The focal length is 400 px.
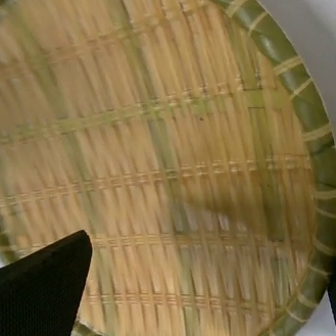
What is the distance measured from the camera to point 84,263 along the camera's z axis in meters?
0.149

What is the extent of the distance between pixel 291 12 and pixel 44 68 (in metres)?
0.103

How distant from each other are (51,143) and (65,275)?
74 mm

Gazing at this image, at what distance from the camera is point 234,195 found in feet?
0.481

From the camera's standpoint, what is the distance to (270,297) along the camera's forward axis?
148mm

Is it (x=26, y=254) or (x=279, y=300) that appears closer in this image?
(x=279, y=300)

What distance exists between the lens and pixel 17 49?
17.7cm

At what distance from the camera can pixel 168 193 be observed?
16.3cm

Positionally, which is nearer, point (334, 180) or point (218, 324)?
point (334, 180)

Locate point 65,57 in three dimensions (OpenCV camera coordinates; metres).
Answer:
(-0.040, -0.044, 0.168)

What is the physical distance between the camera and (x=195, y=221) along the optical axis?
15.9 centimetres

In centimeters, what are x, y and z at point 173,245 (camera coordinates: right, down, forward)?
(0.2, 3.3, 16.9)

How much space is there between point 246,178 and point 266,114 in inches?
0.98

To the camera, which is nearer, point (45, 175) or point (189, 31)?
point (189, 31)

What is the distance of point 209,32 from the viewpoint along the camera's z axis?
0.132 m

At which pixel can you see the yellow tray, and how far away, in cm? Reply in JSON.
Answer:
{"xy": [152, 152], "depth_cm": 16.3}

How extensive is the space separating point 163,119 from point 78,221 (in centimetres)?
7.3

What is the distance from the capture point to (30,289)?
109 millimetres
